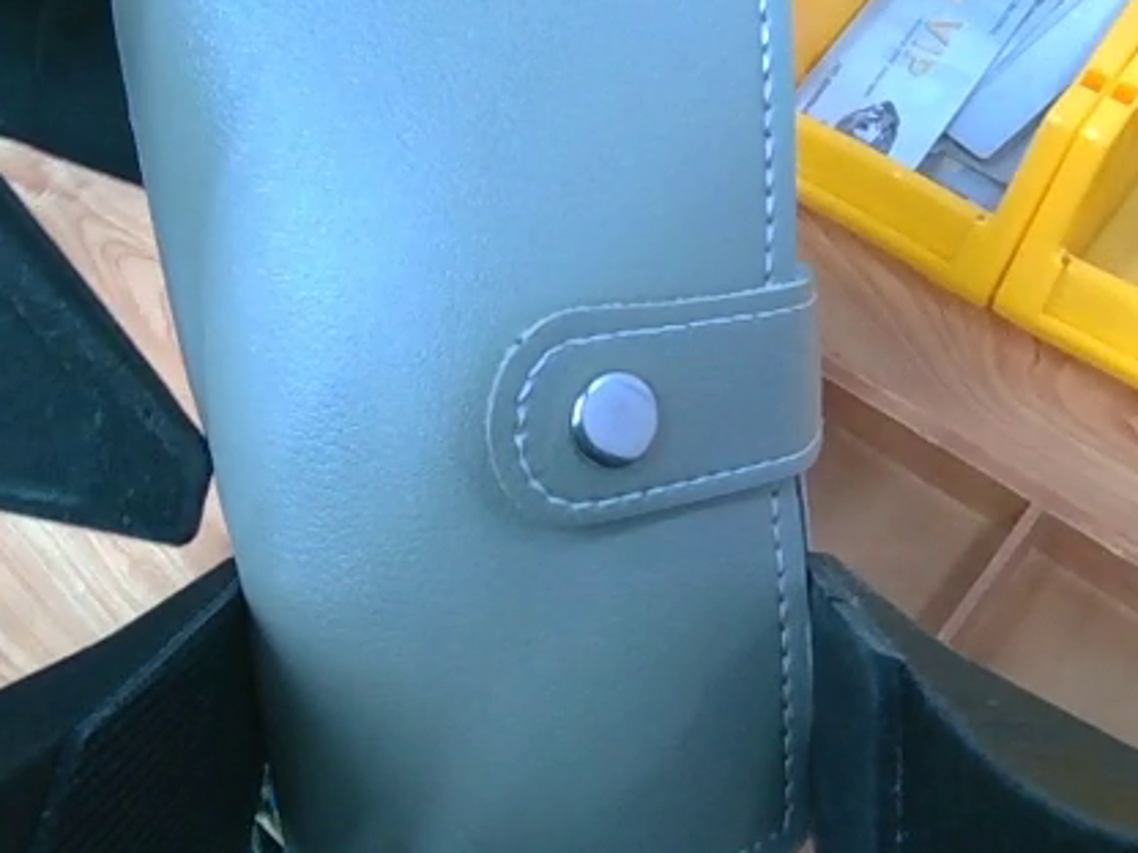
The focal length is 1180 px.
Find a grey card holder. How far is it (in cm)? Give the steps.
Location: (480, 381)
Edge pixels: (212, 440), (817, 382)
Size in the image = sqrt((817 - 212)^2 + (440 - 382)^2) = 608 px
Physical size ≈ 6.2 cm
Distance = focal length * physical size / size in the image = 1180 * 6.2 / 608 = 12.0 cm
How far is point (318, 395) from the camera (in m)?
0.112
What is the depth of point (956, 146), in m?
0.419
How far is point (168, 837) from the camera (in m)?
0.104
